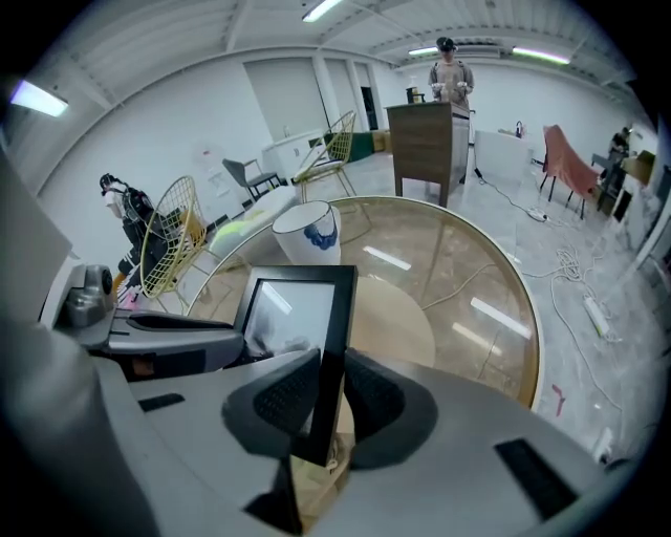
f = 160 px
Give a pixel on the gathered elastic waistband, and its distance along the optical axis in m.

Can't see any gathered elastic waistband

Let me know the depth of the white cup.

0.16 metres

